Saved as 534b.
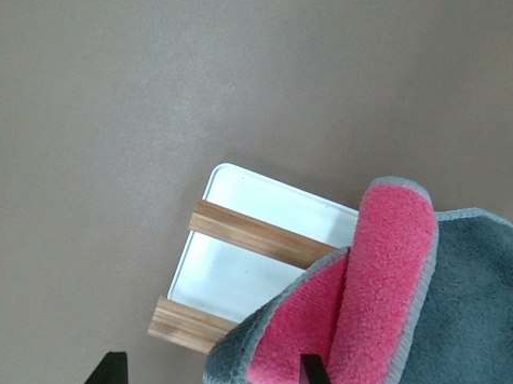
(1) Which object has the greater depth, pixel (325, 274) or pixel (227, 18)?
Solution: pixel (227, 18)
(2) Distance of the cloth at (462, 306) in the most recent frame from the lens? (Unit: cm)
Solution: 17.7 cm
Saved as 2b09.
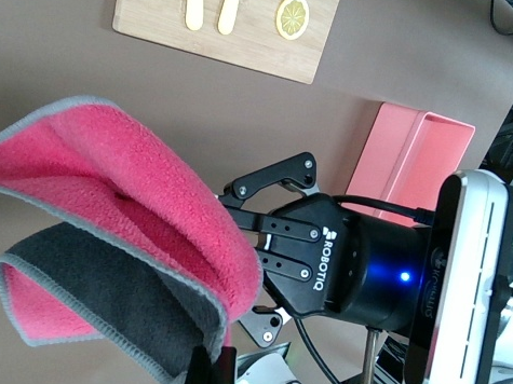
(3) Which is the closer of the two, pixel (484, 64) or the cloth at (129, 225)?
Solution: the cloth at (129, 225)
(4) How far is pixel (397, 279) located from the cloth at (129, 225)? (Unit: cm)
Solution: 17.7 cm
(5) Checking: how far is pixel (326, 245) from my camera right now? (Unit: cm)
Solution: 26.5 cm
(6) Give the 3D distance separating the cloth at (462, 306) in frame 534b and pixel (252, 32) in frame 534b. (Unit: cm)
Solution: 20.4 cm
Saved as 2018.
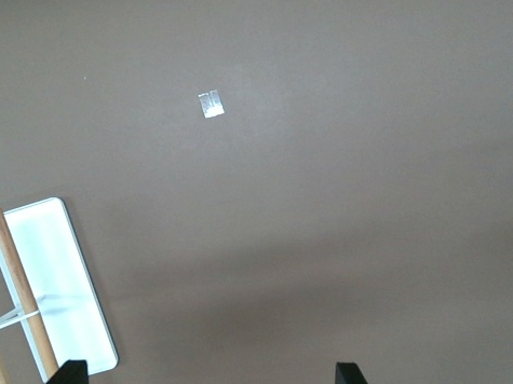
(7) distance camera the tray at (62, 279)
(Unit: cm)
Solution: 52.3 cm
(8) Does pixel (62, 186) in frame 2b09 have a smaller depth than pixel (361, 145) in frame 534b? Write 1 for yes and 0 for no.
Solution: 1
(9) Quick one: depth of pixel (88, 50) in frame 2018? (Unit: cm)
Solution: 51.5 cm
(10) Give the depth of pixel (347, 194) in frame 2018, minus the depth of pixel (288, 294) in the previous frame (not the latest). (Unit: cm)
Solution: 27.5 cm
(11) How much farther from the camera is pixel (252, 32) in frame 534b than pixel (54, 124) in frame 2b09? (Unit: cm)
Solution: 12.3 cm
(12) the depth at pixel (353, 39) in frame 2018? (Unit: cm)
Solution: 52.3 cm
